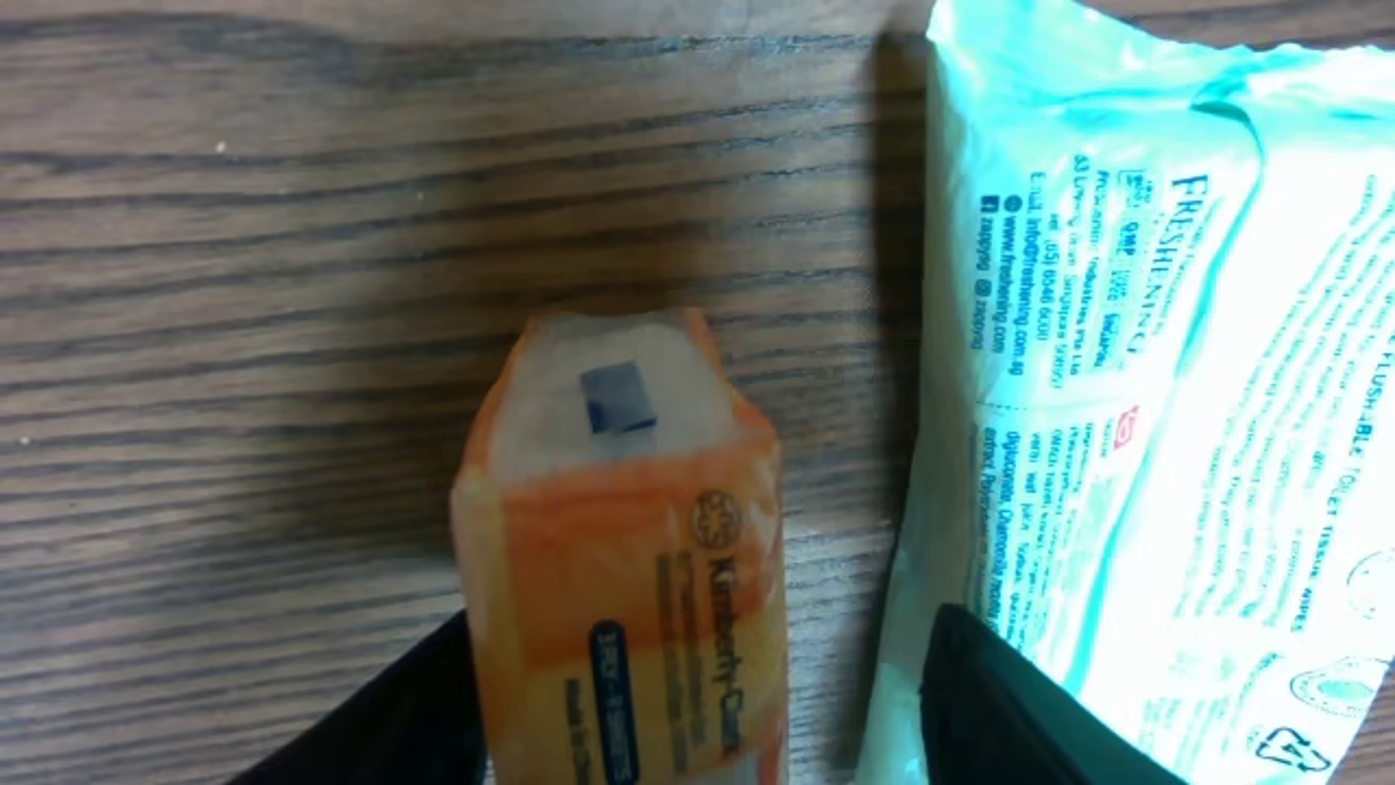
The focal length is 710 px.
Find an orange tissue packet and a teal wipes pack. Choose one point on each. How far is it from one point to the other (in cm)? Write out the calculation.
Orange tissue packet: pixel (622, 570), depth ≈ 5.8 cm
Teal wipes pack: pixel (1154, 373), depth ≈ 8.4 cm
Difference in the image plane ≈ 6.3 cm
Depth difference = 8.4 - 5.8 = 2.6 cm
Total distance = √(difference in the image plane² + depth difference²) = √(6.3² + 2.6²) = 6.8 cm
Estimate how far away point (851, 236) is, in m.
0.10
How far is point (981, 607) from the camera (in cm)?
9.2
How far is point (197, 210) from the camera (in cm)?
8.7
